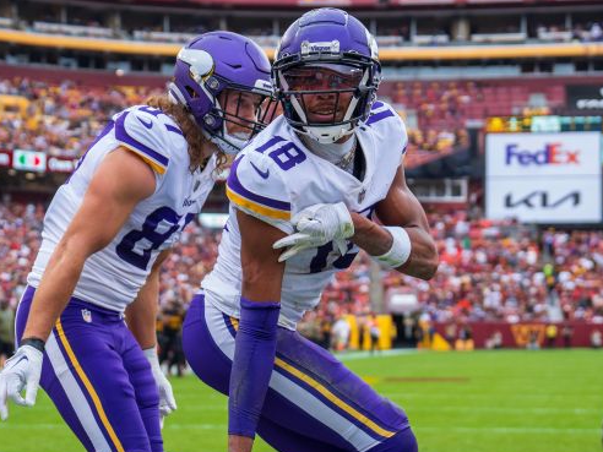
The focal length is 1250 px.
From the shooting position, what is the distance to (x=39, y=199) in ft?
141

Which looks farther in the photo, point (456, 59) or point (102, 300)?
point (456, 59)

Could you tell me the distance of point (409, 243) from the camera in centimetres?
377

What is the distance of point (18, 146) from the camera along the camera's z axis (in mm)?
41046

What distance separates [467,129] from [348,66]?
39.2m

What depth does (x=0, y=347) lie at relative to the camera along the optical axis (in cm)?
1992

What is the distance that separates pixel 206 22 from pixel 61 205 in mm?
48261

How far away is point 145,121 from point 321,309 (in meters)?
31.7

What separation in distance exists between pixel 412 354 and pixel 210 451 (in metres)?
21.0

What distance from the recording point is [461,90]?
2004 inches

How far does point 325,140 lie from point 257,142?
22 cm

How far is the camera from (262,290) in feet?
12.2

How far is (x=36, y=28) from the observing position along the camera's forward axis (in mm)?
47322

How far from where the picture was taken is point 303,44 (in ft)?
11.8

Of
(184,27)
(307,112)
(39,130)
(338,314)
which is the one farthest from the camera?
(184,27)

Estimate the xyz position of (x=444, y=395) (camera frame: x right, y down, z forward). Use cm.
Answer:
(190, 226, 1683)

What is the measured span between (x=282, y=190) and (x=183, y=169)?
0.45 metres

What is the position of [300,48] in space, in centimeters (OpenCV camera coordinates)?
(0, -51, 360)

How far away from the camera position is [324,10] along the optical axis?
398 cm

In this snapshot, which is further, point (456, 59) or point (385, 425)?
point (456, 59)

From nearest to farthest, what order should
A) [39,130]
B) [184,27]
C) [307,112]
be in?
[307,112], [39,130], [184,27]

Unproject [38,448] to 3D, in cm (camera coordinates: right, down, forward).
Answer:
(-224, 190, 1042)
